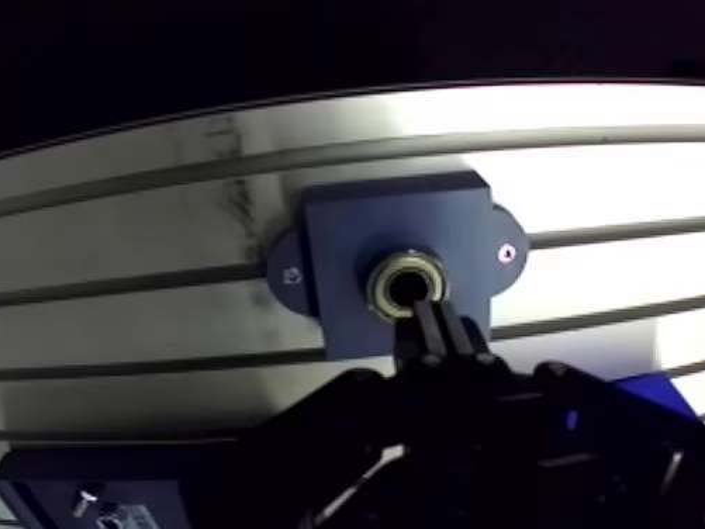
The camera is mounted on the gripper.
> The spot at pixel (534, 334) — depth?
27.2 cm
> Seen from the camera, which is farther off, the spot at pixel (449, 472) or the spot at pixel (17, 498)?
The spot at pixel (17, 498)
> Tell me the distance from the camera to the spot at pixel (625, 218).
24.2 cm
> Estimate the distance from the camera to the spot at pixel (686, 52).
20.9 cm
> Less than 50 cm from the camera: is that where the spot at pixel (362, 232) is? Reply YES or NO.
YES
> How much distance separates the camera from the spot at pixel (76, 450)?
29.0 cm
